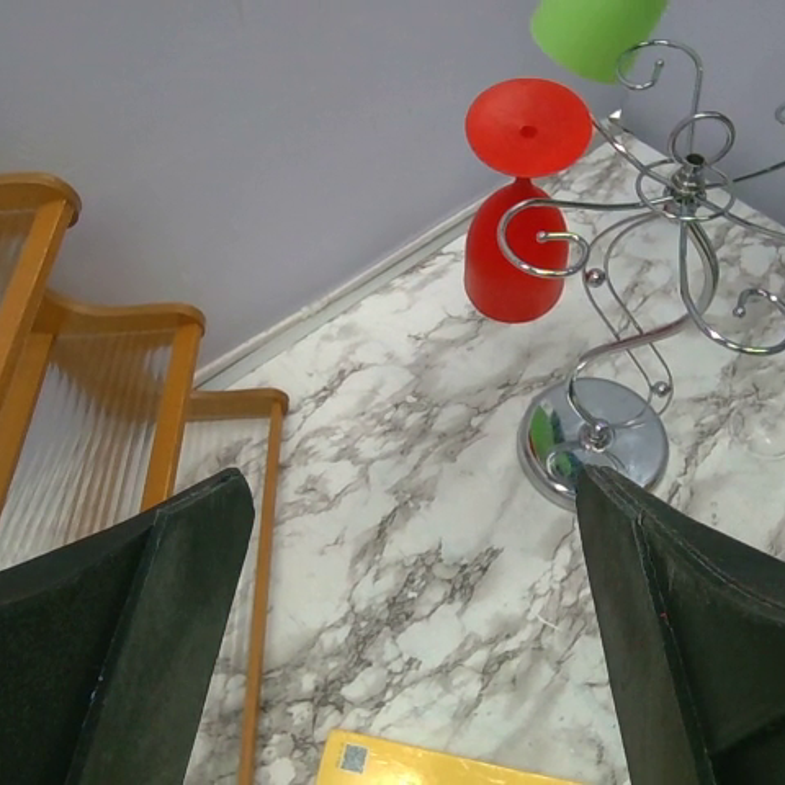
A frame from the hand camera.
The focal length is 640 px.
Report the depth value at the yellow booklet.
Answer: 492 mm.
